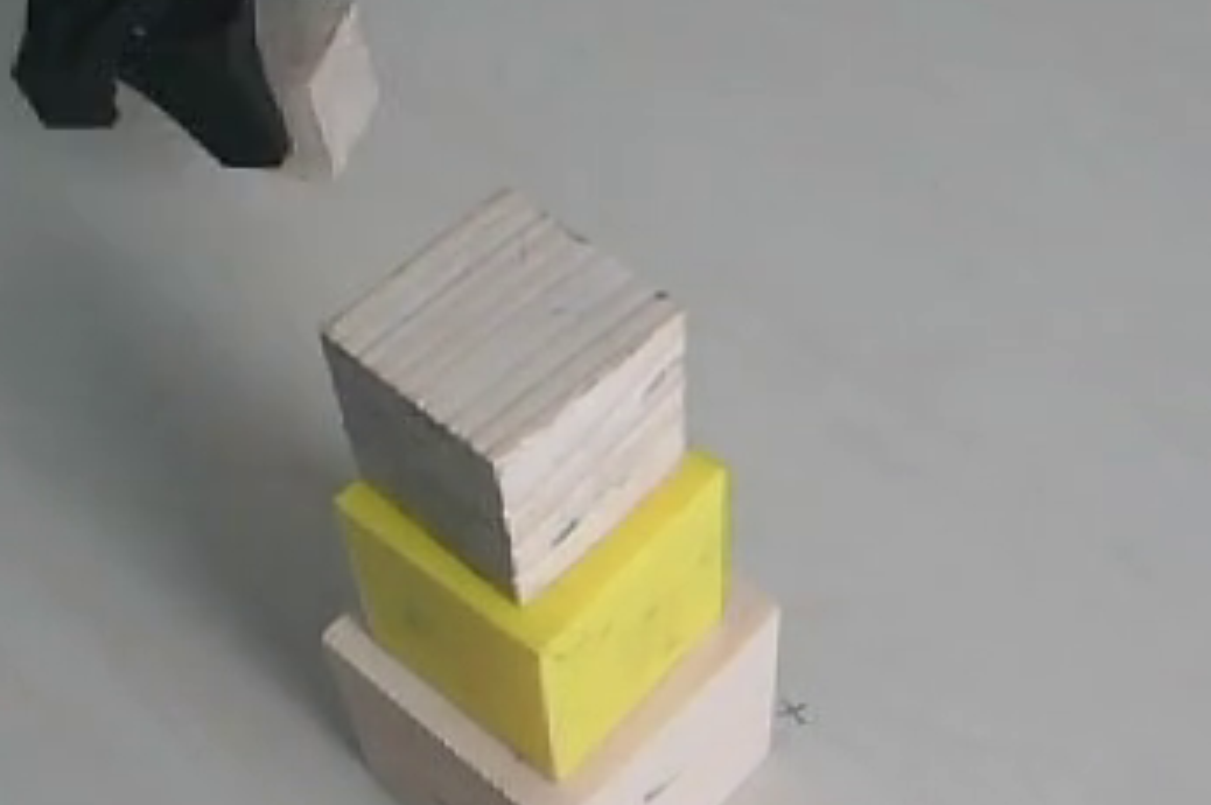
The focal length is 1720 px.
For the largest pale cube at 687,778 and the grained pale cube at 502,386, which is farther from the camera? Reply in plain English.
Of the largest pale cube at 687,778 and the grained pale cube at 502,386, the one sitting further away is the largest pale cube.
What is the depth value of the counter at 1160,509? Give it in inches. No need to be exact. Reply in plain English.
Seen from the camera, the counter at 1160,509 lies at a depth of 21 inches.
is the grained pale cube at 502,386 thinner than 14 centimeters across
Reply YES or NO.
YES
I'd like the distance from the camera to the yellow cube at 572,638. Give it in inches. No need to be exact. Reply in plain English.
The yellow cube at 572,638 is at a depth of 14 inches.
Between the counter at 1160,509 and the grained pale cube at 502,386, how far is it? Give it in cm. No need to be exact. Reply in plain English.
The 3D distance between the grained pale cube at 502,386 and the counter at 1160,509 comes to 28 centimeters.
